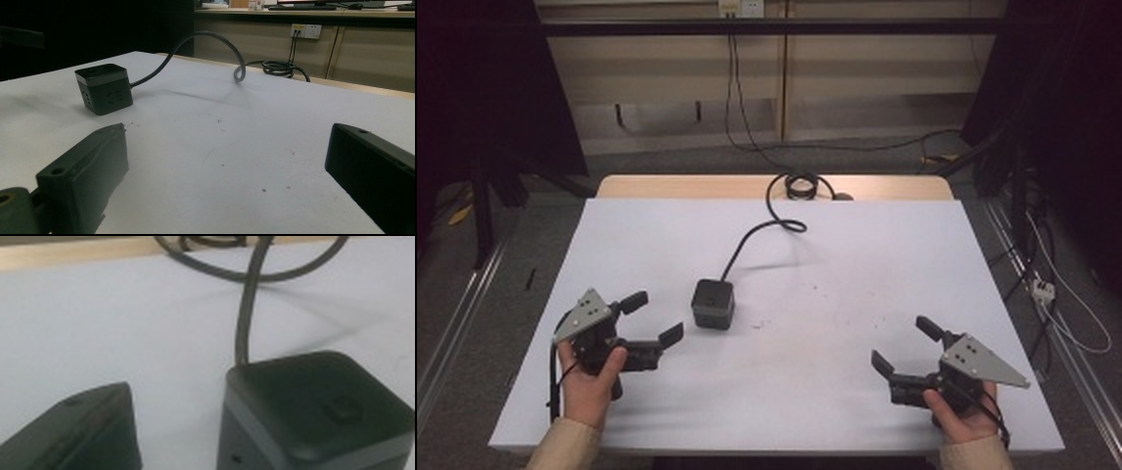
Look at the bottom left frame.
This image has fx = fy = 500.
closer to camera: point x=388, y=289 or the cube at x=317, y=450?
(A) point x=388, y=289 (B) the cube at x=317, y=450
(B)
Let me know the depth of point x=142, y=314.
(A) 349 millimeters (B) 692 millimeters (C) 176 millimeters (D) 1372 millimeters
(A)
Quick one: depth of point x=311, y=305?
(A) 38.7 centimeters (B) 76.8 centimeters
(A)
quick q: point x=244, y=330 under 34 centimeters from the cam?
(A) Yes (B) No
(A)
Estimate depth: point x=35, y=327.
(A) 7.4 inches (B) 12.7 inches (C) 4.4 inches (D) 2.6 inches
(B)
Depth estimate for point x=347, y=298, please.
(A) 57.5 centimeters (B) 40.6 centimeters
(B)
